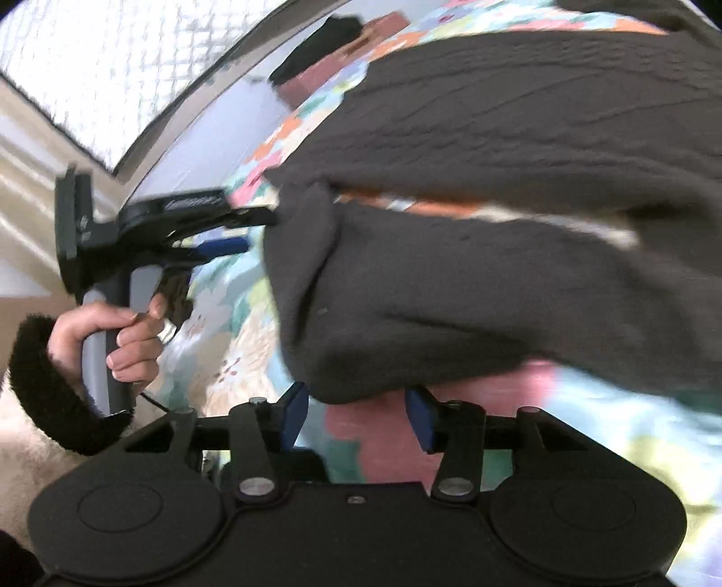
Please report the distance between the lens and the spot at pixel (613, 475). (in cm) 5.0 centimeters
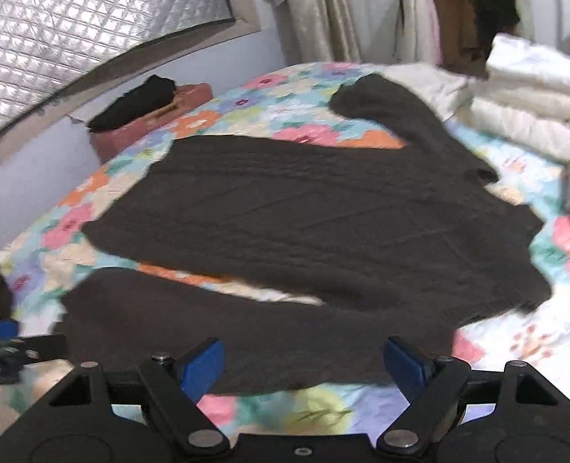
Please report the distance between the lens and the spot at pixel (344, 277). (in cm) 35.1 centimeters
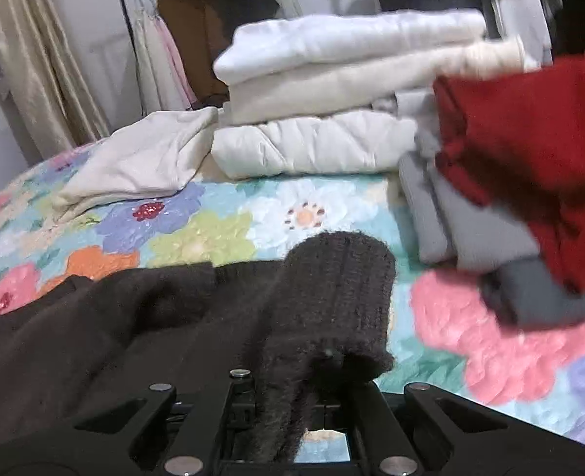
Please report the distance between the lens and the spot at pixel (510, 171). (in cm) 26.9 centimeters
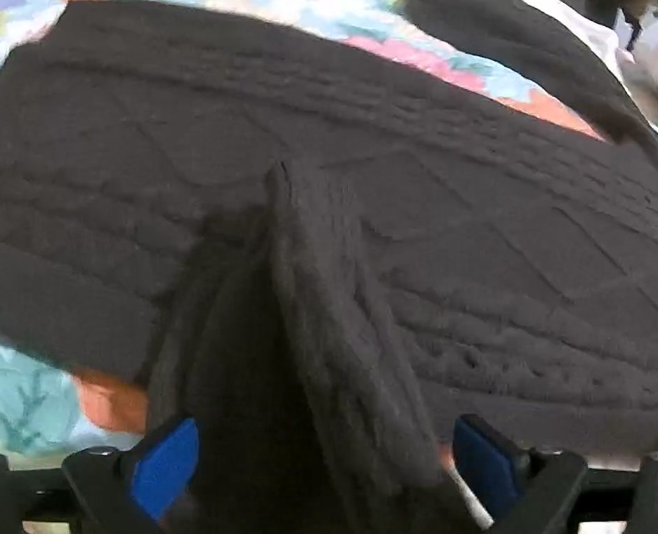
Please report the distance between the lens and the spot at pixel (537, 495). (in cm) 7.7 centimeters
